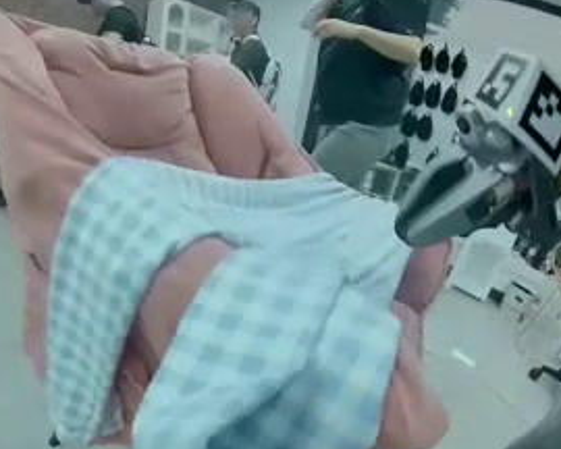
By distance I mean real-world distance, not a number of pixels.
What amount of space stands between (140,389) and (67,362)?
0.08m

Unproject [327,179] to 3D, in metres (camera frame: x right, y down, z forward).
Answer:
(0.096, -0.092, 0.691)

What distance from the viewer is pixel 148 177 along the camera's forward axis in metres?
0.26

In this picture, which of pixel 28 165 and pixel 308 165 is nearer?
pixel 28 165

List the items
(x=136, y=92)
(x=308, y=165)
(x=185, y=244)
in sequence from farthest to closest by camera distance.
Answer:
1. (x=308, y=165)
2. (x=136, y=92)
3. (x=185, y=244)

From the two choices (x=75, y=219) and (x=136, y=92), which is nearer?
(x=75, y=219)

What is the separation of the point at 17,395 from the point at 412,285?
3.271ft

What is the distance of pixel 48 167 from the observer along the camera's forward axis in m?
0.24

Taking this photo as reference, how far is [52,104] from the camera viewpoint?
0.27 metres

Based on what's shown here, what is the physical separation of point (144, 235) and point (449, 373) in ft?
5.01

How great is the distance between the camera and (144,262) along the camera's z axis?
0.20m

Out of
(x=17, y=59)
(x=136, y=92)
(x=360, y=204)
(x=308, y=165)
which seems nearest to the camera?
(x=17, y=59)

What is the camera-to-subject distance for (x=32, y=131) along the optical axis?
25.2cm

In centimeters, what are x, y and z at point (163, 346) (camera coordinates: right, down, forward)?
(-8.0, 8.3, 19.8)

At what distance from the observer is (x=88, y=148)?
258 millimetres

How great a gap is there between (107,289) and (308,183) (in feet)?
1.51

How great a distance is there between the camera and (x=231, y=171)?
72.7 cm

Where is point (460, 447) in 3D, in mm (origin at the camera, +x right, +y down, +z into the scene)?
(665, 680, 880)

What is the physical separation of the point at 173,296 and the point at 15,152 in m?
0.23

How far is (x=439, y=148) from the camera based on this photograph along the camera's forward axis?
308.9cm

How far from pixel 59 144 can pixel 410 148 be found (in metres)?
3.37

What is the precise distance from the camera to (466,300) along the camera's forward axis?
7.645 ft

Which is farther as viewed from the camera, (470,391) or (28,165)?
(470,391)
